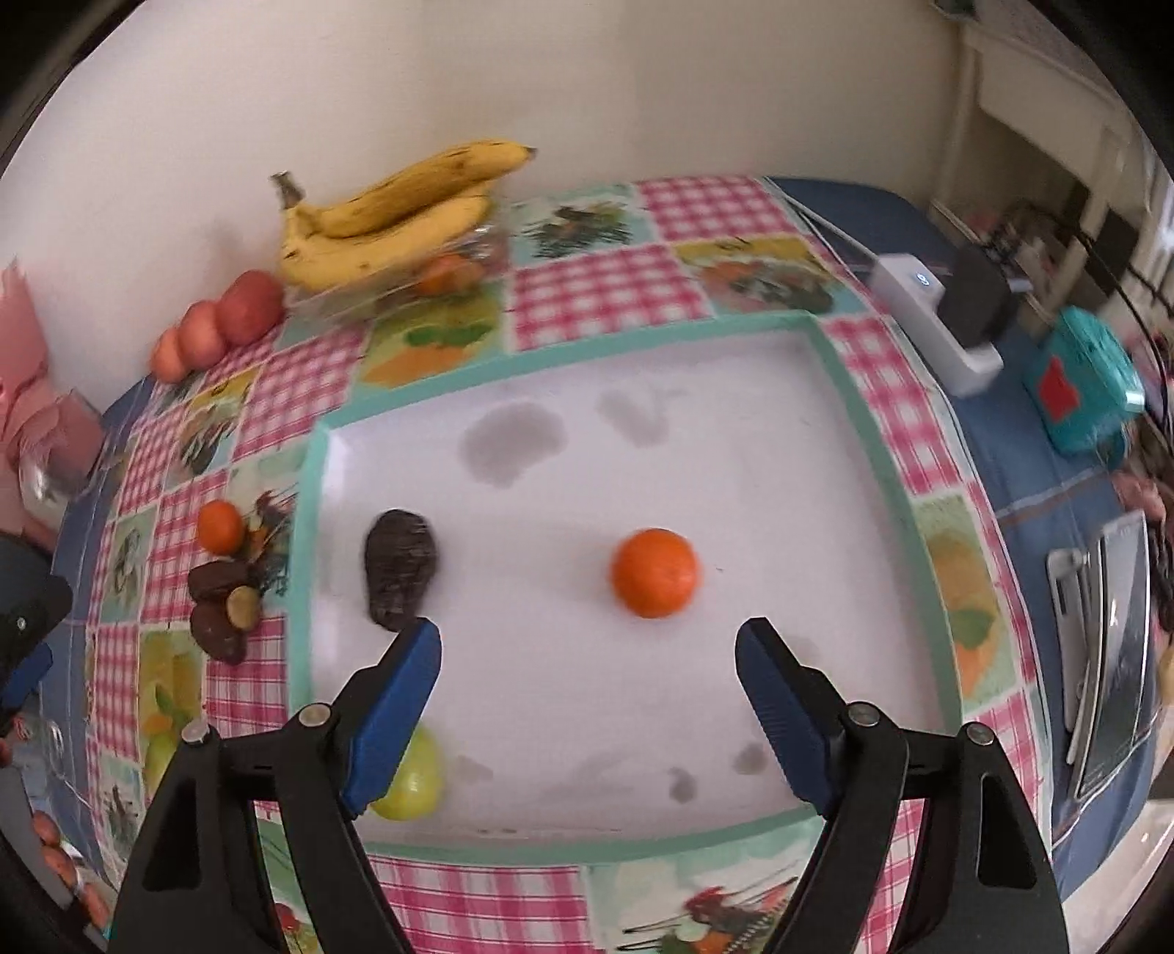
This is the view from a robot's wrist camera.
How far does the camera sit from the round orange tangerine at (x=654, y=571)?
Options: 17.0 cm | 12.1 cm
17.0 cm
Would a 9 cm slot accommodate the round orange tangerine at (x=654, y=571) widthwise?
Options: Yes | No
Yes
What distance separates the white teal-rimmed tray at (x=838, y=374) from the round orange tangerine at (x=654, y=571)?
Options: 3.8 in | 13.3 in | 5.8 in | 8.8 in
5.8 in
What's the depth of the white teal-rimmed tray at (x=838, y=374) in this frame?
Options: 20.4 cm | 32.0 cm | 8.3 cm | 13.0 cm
20.4 cm
